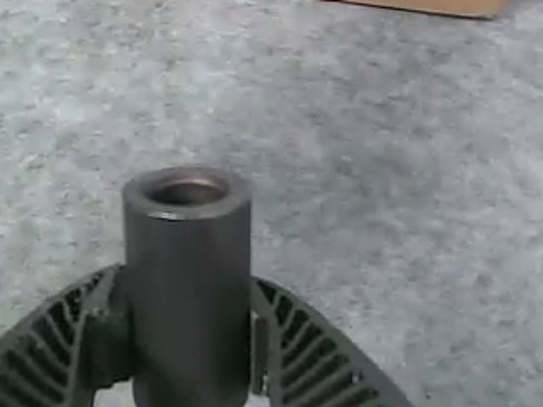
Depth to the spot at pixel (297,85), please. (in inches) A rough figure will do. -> 11
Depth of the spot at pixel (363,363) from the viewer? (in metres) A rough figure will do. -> 0.11
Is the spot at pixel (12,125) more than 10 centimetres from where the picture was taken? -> Yes.
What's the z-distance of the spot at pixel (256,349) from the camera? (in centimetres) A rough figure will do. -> 12
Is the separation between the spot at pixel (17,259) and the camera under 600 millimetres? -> Yes.
